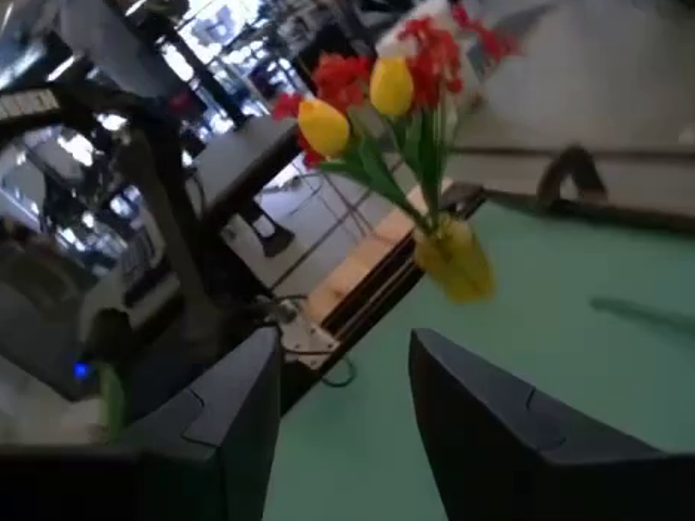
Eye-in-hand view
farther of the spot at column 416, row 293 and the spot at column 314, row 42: spot at column 314, row 42
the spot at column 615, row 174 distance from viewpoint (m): 1.9
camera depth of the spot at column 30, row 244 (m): 1.6
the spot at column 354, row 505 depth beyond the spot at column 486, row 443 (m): 0.4
